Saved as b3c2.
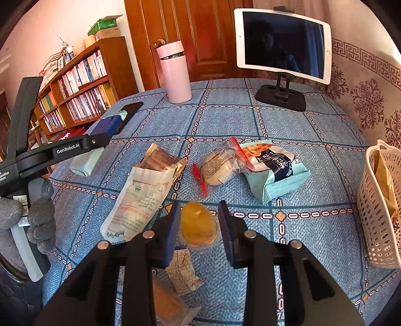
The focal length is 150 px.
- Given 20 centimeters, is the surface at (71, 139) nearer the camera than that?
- Yes.
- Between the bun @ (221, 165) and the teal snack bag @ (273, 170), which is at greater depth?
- It's the bun.
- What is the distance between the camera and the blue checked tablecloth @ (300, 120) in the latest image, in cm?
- Approximately 26.6 centimeters.
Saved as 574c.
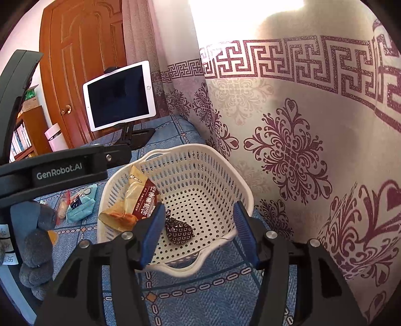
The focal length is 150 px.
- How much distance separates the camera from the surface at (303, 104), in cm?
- Depth: 11.9 centimeters.
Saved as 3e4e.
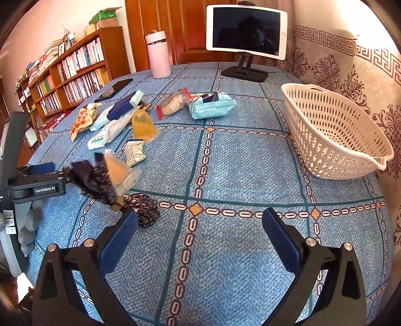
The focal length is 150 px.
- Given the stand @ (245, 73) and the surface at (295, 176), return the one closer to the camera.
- The surface at (295, 176).
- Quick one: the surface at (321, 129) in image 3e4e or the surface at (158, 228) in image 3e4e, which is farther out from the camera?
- The more distant is the surface at (321, 129) in image 3e4e.
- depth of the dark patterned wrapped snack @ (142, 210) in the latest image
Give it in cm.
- I'd say 12.9 centimeters.
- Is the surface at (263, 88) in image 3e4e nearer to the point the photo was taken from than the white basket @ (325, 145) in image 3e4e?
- No.
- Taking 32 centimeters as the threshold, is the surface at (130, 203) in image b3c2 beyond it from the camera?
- No.
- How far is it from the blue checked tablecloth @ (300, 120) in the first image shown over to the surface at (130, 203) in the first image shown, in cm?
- I'd say 34.2 centimeters.
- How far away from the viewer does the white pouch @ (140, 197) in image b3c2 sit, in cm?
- 16.8 centimeters from the camera.
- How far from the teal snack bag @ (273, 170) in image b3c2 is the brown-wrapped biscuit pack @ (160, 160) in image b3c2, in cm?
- That's roughly 14.2 centimeters.
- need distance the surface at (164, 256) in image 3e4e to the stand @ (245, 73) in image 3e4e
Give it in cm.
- The distance is about 47.8 centimeters.
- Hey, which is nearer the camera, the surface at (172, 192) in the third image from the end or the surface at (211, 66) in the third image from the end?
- That's the surface at (172, 192) in the third image from the end.
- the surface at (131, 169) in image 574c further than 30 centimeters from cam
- No.
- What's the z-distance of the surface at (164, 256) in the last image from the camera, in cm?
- The camera is 11.5 centimeters from the surface at (164, 256) in the last image.
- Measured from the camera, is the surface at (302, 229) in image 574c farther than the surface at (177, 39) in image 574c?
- No.
